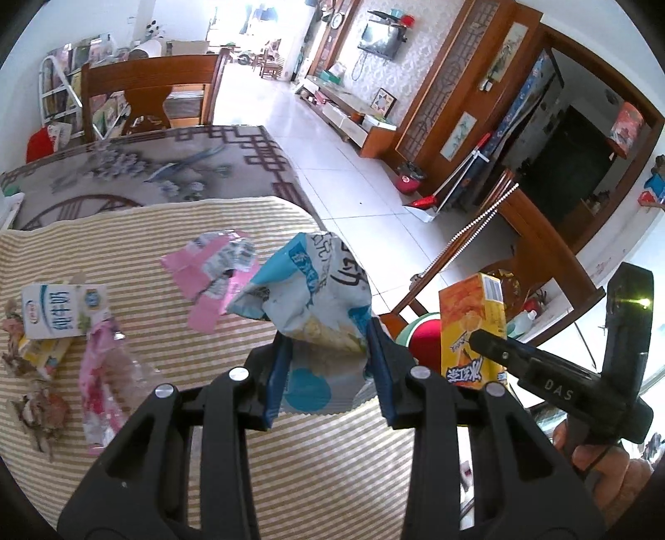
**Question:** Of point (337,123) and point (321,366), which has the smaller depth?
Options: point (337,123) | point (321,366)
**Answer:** point (321,366)

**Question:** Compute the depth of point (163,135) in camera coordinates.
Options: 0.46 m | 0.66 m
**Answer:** 0.46 m

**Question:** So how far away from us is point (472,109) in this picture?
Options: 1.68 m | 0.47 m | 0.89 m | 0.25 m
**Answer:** 1.68 m

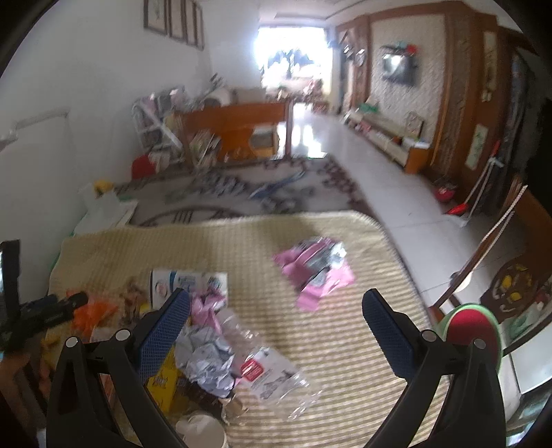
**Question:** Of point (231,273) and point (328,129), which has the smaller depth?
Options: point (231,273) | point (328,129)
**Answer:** point (231,273)

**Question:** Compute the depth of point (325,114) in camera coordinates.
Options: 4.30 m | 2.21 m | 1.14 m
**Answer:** 4.30 m

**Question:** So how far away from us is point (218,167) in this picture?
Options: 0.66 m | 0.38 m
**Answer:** 0.66 m

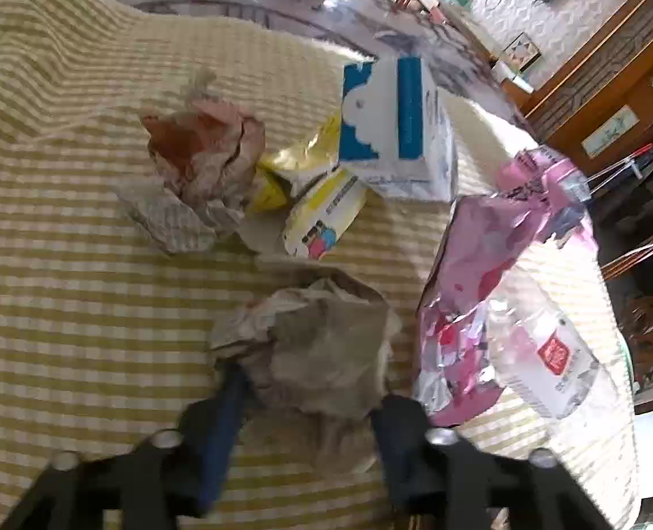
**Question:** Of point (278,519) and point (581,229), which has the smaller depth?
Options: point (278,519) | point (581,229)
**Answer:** point (278,519)

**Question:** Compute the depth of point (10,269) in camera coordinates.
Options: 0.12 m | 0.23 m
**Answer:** 0.12 m

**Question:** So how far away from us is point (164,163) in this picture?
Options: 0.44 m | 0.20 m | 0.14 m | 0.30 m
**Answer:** 0.14 m

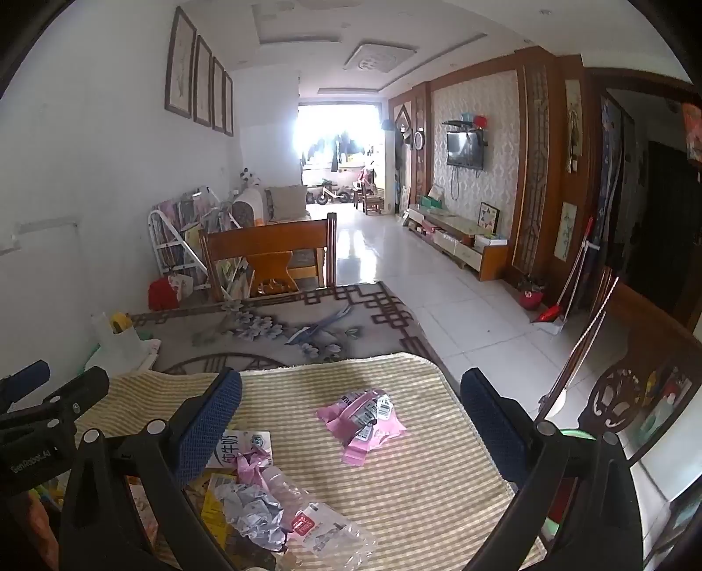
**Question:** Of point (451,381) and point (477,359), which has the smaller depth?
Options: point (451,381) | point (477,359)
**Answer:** point (451,381)

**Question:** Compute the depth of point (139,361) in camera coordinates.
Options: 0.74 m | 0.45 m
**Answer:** 0.45 m

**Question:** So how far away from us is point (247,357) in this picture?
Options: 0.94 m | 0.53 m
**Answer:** 0.53 m

